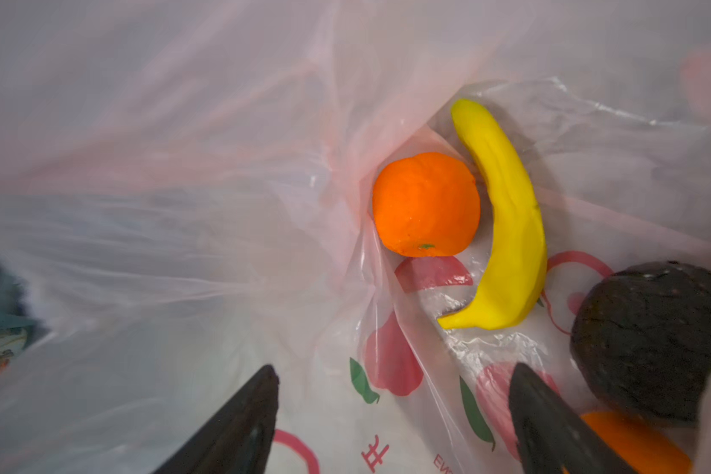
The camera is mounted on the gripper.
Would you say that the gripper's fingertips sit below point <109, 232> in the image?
yep
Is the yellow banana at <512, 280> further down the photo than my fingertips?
nope
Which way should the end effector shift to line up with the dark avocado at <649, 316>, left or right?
right
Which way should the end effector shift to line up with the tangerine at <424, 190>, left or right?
right
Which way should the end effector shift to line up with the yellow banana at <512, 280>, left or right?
right
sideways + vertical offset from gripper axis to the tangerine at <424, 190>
0.020 metres to the right / 0.024 metres up
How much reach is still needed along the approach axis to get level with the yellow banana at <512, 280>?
0.072 metres
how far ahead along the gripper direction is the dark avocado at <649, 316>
0.030 metres
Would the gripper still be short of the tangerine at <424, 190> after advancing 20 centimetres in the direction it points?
nope
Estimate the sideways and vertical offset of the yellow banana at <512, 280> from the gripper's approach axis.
0.072 metres to the right / 0.021 metres down
